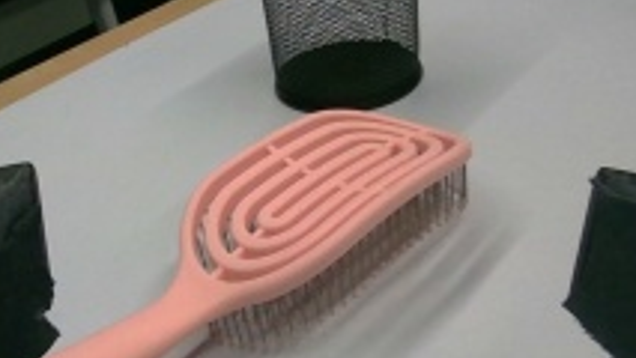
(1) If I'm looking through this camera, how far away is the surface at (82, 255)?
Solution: approximately 0.272 meters
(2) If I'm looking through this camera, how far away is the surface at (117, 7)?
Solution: approximately 1.867 meters
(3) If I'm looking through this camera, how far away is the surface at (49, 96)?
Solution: approximately 0.428 meters
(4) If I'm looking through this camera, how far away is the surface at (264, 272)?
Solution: approximately 0.208 meters
